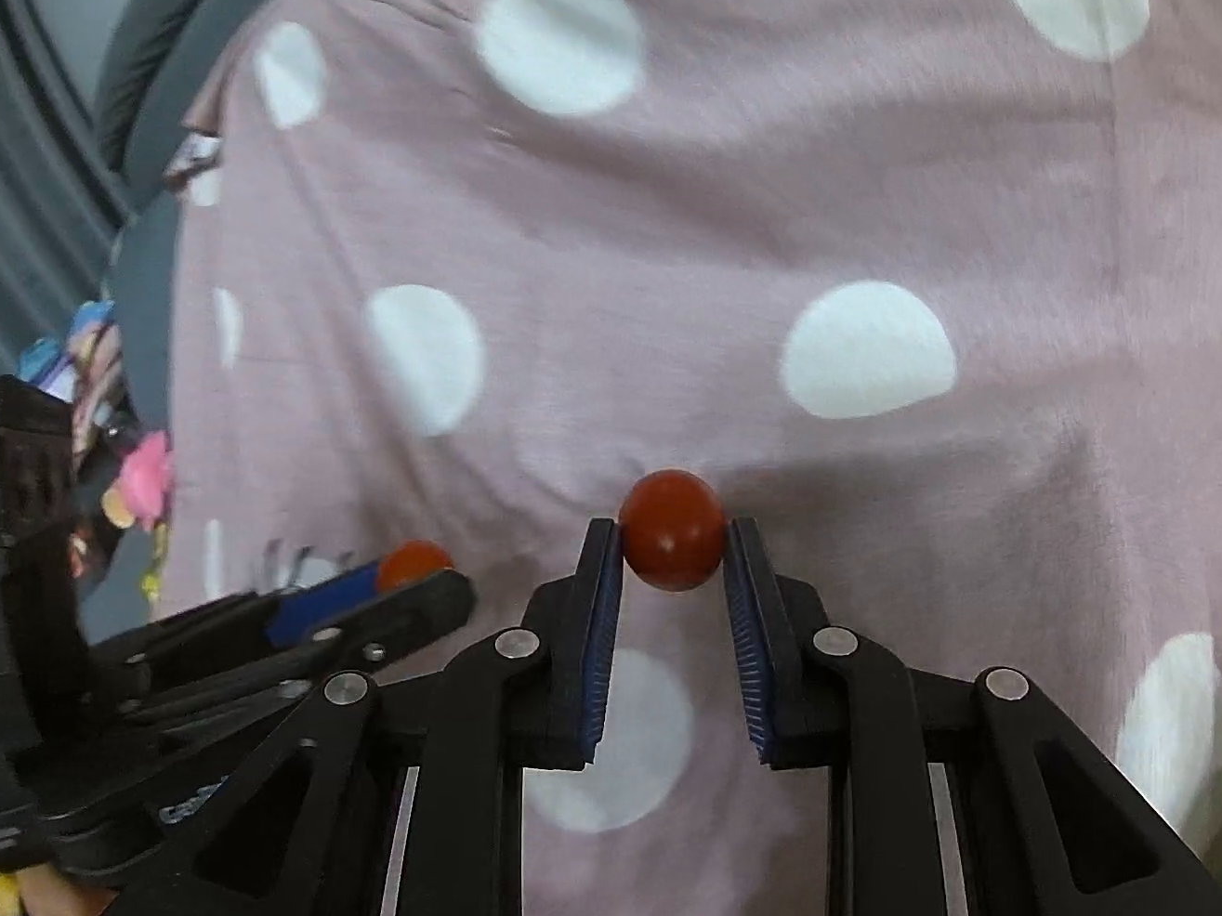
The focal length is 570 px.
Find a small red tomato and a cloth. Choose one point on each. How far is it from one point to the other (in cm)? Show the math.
Small red tomato: at (672, 519), depth ~ 11.7 cm
Cloth: at (914, 150), depth ~ 18.3 cm
Offset across the image ~ 14.4 cm
Depth offset = 18.3 - 11.7 = 6.6 cm
Total distance = sqrt(offset across the image**2 + depth offset**2) = sqrt(14.4**2 + 6.6**2) = 15.8 cm
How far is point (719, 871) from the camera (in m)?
0.12
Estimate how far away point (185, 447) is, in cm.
34.0
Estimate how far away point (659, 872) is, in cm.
13.1
